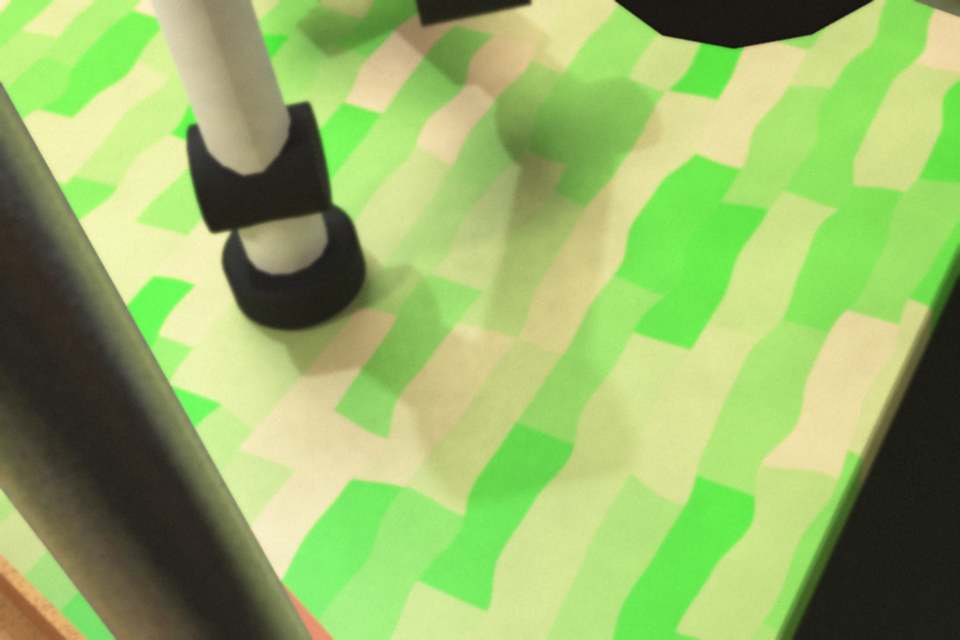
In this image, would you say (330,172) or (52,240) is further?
(330,172)

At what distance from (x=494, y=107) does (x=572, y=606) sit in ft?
1.225

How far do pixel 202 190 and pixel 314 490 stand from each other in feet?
0.572

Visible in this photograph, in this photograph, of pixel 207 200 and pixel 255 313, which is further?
pixel 255 313

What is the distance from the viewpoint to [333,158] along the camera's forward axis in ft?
3.364

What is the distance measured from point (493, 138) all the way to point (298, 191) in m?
0.194

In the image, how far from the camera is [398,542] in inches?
32.77

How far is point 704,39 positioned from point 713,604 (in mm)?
539

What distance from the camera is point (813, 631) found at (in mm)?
1420

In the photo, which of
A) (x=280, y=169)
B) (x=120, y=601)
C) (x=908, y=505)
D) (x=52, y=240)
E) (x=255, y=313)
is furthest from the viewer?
(x=908, y=505)

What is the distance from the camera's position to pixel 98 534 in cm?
38.9

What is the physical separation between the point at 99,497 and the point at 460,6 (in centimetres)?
60.8

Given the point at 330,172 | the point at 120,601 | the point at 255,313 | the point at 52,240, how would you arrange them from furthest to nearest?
the point at 330,172 > the point at 255,313 > the point at 120,601 > the point at 52,240

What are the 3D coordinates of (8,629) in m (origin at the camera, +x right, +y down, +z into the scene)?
(-0.248, 0.163, 0.829)

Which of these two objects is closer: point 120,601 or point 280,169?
point 120,601

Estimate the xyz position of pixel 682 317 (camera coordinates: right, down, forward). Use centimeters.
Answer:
(11.6, -0.1, 90.1)

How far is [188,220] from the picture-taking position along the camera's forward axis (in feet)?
3.308

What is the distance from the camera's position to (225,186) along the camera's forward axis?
85.7 centimetres

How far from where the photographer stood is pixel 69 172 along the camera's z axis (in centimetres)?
105.3

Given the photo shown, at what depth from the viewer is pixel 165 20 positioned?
77.9 centimetres

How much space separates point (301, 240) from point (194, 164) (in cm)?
8.1

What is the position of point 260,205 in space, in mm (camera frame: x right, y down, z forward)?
(-120, -63, 864)

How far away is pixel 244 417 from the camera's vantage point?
0.900 meters
